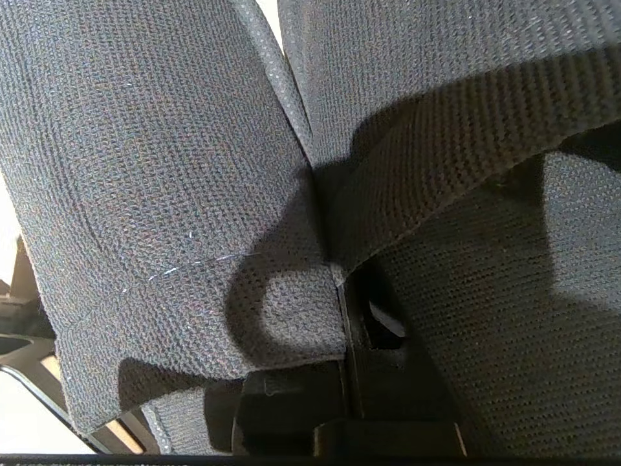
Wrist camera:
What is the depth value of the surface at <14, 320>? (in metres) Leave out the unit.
0.439
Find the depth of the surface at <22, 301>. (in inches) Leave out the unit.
18.0
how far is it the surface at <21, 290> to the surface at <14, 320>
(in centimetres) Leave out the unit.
12.0
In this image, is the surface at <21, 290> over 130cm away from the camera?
No
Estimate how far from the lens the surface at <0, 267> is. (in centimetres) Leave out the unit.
53.7
